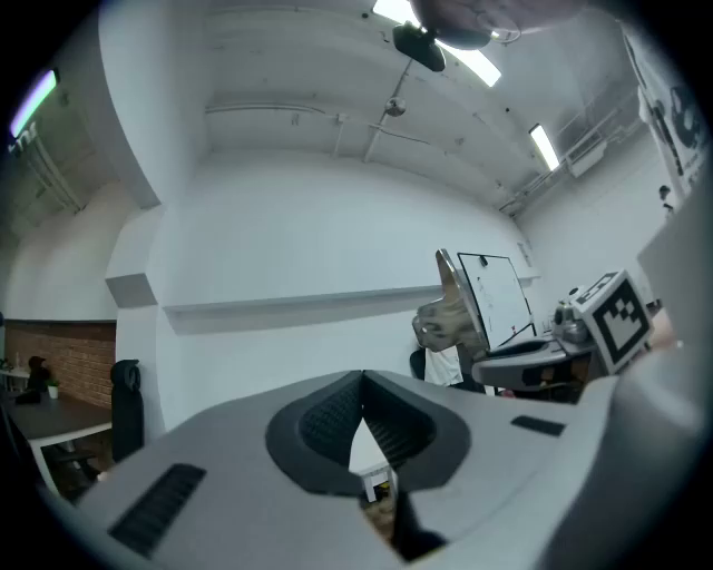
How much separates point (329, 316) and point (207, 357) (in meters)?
0.816

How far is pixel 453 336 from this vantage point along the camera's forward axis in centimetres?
18.1

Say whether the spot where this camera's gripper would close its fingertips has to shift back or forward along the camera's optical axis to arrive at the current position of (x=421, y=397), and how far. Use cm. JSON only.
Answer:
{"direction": "back", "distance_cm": 4.2}

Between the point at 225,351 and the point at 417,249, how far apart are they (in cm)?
157.5

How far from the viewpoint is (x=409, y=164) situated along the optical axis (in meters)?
1.813

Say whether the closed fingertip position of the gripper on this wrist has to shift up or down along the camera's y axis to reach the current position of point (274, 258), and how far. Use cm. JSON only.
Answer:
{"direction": "up", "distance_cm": 21.3}

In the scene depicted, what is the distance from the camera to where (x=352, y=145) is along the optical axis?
4.853 feet

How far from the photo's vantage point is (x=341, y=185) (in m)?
1.397

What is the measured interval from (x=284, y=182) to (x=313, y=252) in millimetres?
744

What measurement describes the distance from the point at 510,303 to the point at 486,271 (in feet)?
1.625

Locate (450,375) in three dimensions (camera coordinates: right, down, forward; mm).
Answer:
(660, 646, 1018)

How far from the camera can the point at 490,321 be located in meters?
1.207

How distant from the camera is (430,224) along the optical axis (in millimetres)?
1586

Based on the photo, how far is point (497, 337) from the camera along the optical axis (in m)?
1.199

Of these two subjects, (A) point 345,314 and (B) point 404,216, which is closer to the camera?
(A) point 345,314

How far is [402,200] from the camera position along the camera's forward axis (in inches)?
62.56

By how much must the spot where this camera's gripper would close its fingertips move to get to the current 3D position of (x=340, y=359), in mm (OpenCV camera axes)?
(-117, 424, 913)

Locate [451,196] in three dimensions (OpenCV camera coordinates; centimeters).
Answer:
(135.2, -127.0, 206.5)

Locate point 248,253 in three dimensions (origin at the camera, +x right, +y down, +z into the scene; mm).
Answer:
(-667, -195, 922)

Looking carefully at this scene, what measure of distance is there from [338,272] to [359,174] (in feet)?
3.865

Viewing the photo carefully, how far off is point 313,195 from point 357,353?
4.113ft

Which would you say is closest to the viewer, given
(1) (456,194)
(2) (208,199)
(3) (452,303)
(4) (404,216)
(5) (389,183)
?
(3) (452,303)

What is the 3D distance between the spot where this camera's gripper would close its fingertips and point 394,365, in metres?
1.165

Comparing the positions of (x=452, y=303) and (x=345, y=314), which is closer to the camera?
(x=452, y=303)

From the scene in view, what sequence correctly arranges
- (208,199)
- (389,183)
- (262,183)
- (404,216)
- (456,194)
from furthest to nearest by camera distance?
(456,194), (389,183), (404,216), (262,183), (208,199)

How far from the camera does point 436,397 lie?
2.62 inches
